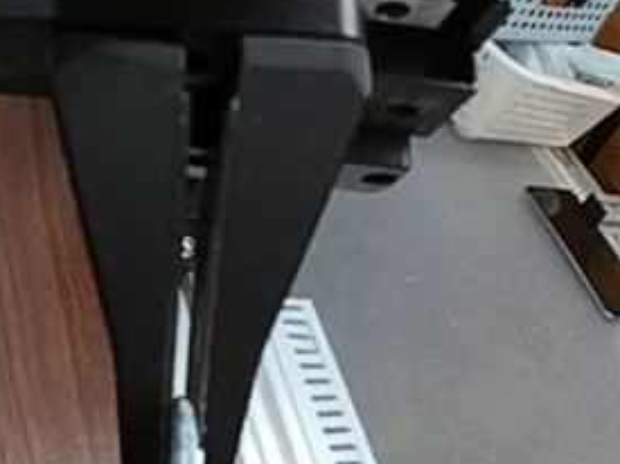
**If you measured straight from the surface at 163,41 to the surface at 542,88 with a ruler, what would you get?**
64.8 cm

**Give me the direct distance from the surface at 325,266 to the surface at 555,233.**
27.9 cm

**Farther one, the surface at 143,149 or the surface at 46,125?**
the surface at 46,125

